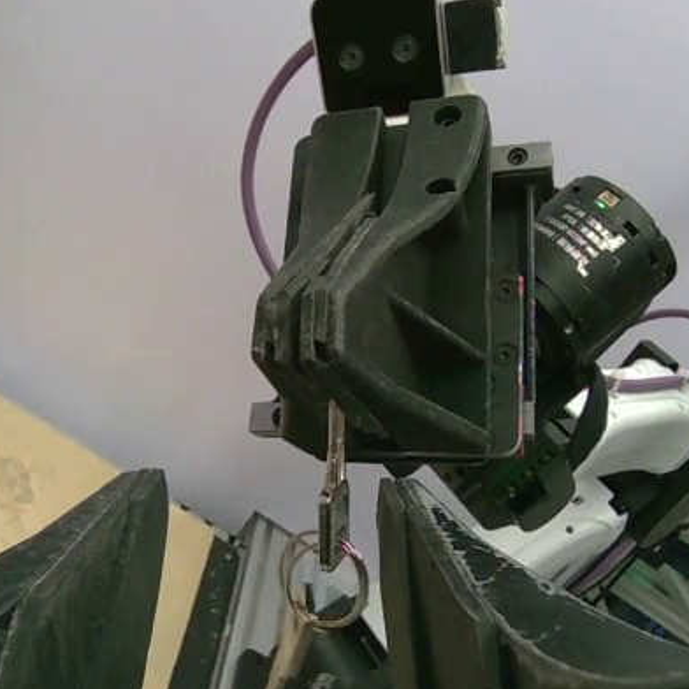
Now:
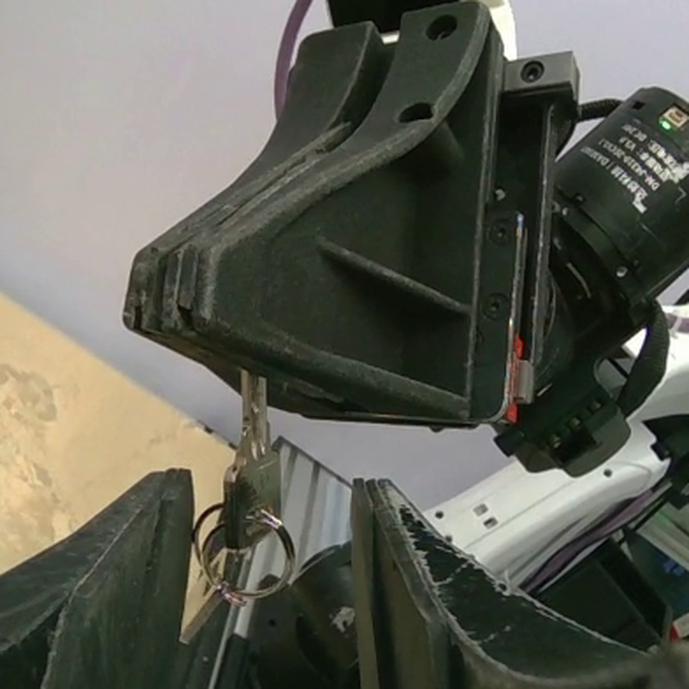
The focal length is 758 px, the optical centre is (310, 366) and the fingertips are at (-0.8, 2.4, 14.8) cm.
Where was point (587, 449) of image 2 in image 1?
[539, 499]
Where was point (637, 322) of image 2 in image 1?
[580, 382]
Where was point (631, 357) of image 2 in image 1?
[574, 417]
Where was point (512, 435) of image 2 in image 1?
[470, 486]
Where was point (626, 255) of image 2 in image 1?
[572, 313]
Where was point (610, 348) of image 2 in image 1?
[554, 408]
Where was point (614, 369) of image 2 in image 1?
[556, 429]
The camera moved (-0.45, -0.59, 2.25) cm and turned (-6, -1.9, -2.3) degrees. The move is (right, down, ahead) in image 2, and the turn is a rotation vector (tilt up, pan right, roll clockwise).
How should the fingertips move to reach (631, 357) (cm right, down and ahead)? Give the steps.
Same point in image 1: (574, 417)
Lens distortion: small
Without the rotation = (574, 417) rotated by (6, 1.9, 2.3) degrees = (601, 349)
Parallax in x = 601 − 631 = -30 px
Pixels from centre = 601 − 310 = 291 px
Depth = (focal length × move right − pixels from centre × move ahead) ÷ parallax = (758 × (-0.45) − 291 × 2.25) ÷ (-30) = (-341.1 − 654.75) ÷ (-30) = -995.85 ÷ (-30) = 33.2 cm
Right of the camera = (x − centre x) × depth ÷ focal length = (631 − 310) × 33.2 ÷ 758 = 14.1 cm
Down from the camera = (y − centre y) × depth ÷ focal length = (357 − 366) × 33.2 ÷ 758 = -0.4 cm
From the fingertips = (right, down, depth) − fingertips = (14.1, -0.4, 33.2) − (-0.8, 2.4, 14.8) = (14.9, -2.8, 18.4) cm
Between the fingers? no
